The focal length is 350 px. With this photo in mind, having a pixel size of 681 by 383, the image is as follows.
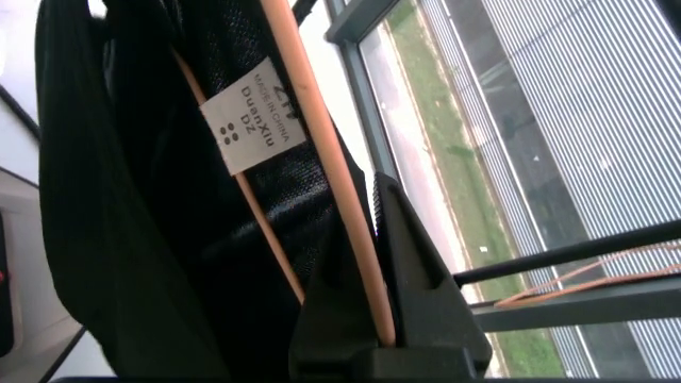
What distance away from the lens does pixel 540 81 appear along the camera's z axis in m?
0.908

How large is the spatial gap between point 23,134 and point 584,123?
137.8cm

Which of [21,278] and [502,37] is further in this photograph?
[502,37]

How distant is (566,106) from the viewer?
86.2cm

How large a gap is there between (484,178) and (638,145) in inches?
14.46

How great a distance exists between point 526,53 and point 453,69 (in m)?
0.222

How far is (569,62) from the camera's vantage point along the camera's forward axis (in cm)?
85.0

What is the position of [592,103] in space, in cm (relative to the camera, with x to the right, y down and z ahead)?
(60.9, -21.1, 81.7)

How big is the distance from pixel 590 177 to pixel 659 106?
0.645 feet

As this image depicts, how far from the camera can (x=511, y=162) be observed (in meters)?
0.979

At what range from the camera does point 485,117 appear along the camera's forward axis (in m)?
1.027

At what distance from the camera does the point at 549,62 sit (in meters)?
0.887

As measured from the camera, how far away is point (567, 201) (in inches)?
34.84

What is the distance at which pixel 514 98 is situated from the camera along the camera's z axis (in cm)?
96.2

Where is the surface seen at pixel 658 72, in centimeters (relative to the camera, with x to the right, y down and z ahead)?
(68.1, -25.3, 72.5)

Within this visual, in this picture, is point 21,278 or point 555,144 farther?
point 555,144

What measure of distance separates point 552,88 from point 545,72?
4.8cm

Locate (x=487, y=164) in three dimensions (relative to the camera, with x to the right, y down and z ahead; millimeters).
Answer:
(448, -81, 1031)

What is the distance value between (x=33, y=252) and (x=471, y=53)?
1.218 metres

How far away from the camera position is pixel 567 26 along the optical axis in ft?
2.782
